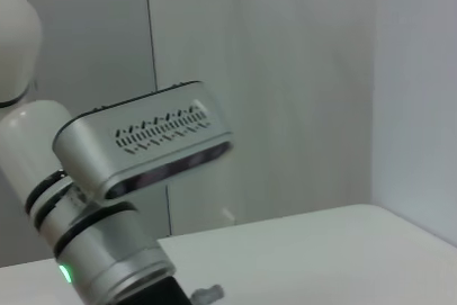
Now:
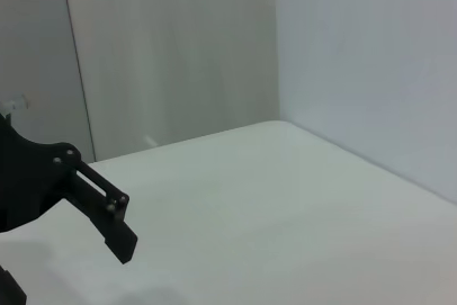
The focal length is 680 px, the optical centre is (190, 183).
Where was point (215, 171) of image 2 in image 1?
[302, 255]
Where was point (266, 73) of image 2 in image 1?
[354, 154]
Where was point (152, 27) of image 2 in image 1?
[237, 103]
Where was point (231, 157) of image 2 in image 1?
[318, 241]
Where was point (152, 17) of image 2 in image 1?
[237, 93]
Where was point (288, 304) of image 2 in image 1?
out of view
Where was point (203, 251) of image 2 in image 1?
out of view
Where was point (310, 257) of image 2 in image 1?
out of view
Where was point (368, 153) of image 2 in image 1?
out of view
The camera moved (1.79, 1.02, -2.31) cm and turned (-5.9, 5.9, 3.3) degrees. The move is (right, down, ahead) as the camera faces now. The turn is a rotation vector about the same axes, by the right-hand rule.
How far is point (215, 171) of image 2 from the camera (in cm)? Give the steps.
Same point in image 1: (302, 255)
Lens distortion: small
Corrected for the turn = (302, 255) rotated by (5.9, -5.9, -3.3) degrees = (232, 180)
Disparity in x = 232 - 215 = 17 px
Pixels from centre = 232 - 190 = 42 px
Depth = (focal length × move right - pixels from centre × move ahead) / disparity = (680 × 1.79 - 42 × (-2.31)) / 17 = (1217.2 - (-97.02)) / 17 = 1314.22 / 17 = 77.3 cm
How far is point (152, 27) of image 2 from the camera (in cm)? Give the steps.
Same point in image 1: (237, 103)
Lens distortion: small
Corrected for the turn = (237, 103) rotated by (5.9, -5.9, -3.3) degrees = (160, 30)
Disparity in x = 160 - 152 = 8 px, too small to triangulate
Estimated depth ≈ 151.7 cm
